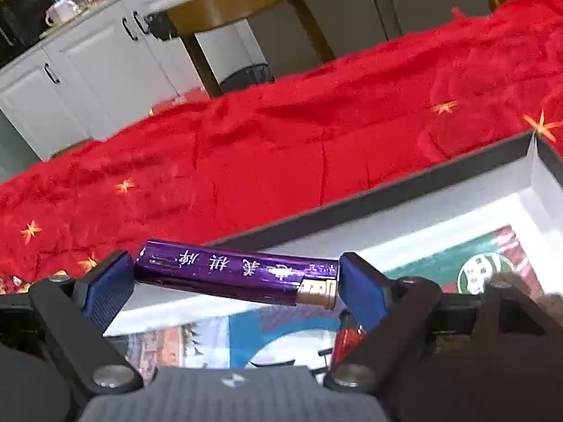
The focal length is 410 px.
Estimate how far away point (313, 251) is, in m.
0.210
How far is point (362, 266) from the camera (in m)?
0.114
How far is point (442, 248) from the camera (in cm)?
18.4
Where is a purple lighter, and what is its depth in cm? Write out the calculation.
Pixel: (204, 270)
Edges: (234, 298), (239, 252)
Apparent size = sqrt((239 - 234)^2 + (298 - 252)^2) = 46 px
Physical size ≈ 1.5 cm
Depth = focal length * physical size / apparent size = 410 * 1.5 / 46 = 13.4 cm
